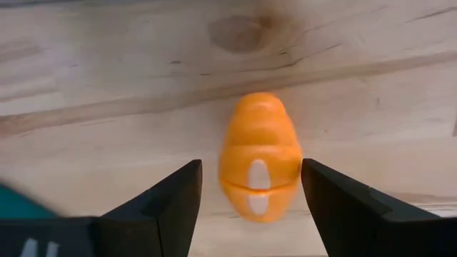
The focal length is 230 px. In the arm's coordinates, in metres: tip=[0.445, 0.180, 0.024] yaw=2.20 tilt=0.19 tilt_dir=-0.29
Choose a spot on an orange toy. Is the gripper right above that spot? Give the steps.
Orange toy: pixel (260, 168)
Where the gripper would land: (255, 168)
Offset right in the picture ≈ 0.002 m
Offset up in the picture ≈ 0.002 m
Picture right, in the arm's axes = (cos(yaw), sin(yaw)) = (cos(2.20), sin(2.20)) = (-0.589, 0.808)
Picture up, in the arm's axes = (-sin(yaw), cos(yaw)) = (-0.808, -0.589)
Move = offset right × picture right + offset up × picture up = 0.002 × (-0.589, 0.808) + 0.002 × (-0.808, -0.589) = (-0.003, 0.000) m
Goal = tip + move = (0.445, 0.180) + (-0.003, 0.000) = (0.442, 0.180) m
Length of the move = √((-0.003)² + 0.000²) = 0.003 m
Lined up (within 0.02 m)? 0.003 < 0.02, so yes
